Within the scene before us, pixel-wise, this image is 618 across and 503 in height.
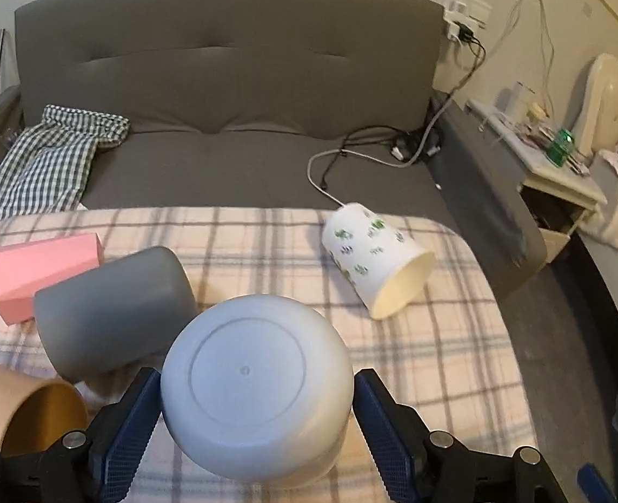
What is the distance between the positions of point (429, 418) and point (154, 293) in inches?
8.60

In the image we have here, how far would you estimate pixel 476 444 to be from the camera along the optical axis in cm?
21.2

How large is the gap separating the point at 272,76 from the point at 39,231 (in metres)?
0.654

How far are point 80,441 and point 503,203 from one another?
28.73 inches

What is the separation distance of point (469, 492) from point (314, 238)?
0.279 metres

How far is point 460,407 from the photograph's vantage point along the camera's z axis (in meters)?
0.232

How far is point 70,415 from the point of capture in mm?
158

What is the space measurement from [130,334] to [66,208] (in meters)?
0.532

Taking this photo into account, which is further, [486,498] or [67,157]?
[67,157]

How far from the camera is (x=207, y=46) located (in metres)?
0.665

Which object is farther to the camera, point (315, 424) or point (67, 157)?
point (67, 157)

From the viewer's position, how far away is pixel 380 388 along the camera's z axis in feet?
0.316

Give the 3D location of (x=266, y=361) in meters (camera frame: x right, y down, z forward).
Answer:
(-0.012, 0.034, 0.097)

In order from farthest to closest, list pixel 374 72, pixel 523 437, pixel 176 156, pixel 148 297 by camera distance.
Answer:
1. pixel 374 72
2. pixel 176 156
3. pixel 523 437
4. pixel 148 297

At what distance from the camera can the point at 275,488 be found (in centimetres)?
17.2

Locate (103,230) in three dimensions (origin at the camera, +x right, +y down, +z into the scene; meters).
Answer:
(-0.200, -0.025, 0.283)

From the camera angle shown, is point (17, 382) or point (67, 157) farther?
point (67, 157)

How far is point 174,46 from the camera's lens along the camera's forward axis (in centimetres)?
64.9

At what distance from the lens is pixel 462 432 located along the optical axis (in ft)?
0.714

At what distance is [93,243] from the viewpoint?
0.216 m

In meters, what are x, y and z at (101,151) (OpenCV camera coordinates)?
(-0.495, -0.261, 0.678)

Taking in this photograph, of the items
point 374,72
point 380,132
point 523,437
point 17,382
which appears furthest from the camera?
point 380,132

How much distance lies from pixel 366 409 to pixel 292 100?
815 mm
